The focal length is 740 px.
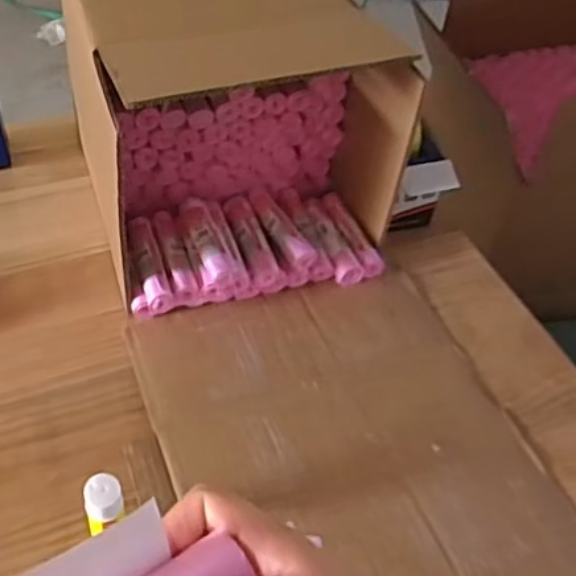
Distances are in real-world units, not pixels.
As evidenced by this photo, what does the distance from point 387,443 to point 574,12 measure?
2.649ft

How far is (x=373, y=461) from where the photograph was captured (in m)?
0.722

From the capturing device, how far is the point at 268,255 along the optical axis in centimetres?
81.1

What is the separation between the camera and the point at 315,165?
2.994 feet

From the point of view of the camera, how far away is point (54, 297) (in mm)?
813

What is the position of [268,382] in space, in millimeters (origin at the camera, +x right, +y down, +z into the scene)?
(-22, 94, 764)

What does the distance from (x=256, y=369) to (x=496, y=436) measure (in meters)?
0.233

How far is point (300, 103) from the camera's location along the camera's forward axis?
0.824 metres

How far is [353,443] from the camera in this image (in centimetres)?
73.3

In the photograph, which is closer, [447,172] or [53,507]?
[53,507]

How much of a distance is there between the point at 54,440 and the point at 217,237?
0.267m

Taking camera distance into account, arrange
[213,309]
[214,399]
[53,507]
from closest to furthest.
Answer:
[53,507] → [214,399] → [213,309]

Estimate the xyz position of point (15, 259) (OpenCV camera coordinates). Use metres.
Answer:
(-0.328, -0.033, 0.853)

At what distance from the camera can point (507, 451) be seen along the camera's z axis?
2.442 ft

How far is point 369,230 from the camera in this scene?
0.875 metres

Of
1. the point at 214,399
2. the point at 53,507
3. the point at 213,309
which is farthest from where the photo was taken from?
the point at 213,309

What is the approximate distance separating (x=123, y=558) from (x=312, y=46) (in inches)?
21.11

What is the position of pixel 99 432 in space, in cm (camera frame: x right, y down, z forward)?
(-18.1, 13.8, 70.6)

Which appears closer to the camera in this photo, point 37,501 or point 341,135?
point 37,501

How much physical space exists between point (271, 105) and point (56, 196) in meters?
0.318

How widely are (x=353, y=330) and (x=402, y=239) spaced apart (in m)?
0.156

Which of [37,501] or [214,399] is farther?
[214,399]

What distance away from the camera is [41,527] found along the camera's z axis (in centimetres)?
63.8
